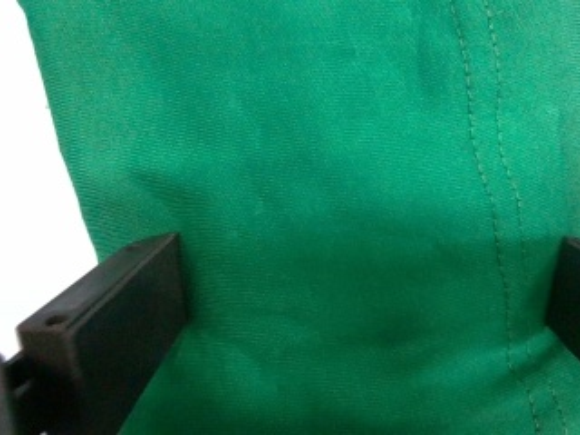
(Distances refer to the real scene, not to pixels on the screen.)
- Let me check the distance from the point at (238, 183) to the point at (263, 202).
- approximately 0.7 centimeters
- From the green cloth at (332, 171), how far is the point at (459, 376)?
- approximately 5.3 centimeters
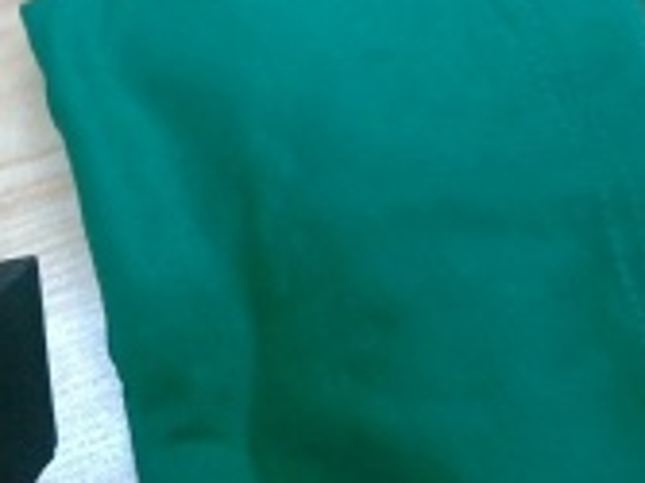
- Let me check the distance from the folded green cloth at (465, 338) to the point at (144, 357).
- approximately 6.0 centimeters
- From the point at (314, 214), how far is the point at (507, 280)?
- approximately 3.3 centimeters
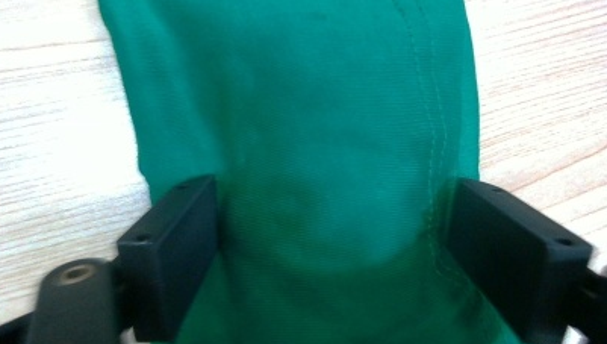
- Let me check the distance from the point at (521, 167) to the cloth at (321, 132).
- approximately 7.9 centimeters
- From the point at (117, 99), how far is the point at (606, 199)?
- approximately 17.8 centimeters
